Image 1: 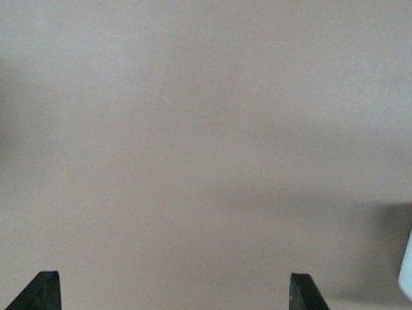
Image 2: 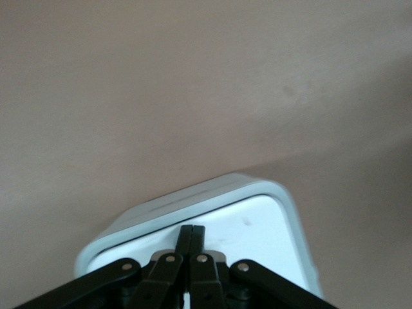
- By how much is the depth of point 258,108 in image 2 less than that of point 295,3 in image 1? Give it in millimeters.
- 262 millimeters
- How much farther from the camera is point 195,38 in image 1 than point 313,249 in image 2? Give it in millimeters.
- 255 millimeters
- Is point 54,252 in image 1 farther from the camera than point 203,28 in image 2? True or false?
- True
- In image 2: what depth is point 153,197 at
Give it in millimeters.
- ~273 millimeters
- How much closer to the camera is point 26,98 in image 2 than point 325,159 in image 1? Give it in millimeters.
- 325 millimeters
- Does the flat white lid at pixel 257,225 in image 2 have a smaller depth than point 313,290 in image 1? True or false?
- False
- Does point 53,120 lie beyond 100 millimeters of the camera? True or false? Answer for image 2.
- True
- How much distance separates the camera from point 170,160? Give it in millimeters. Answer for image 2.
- ~274 millimeters
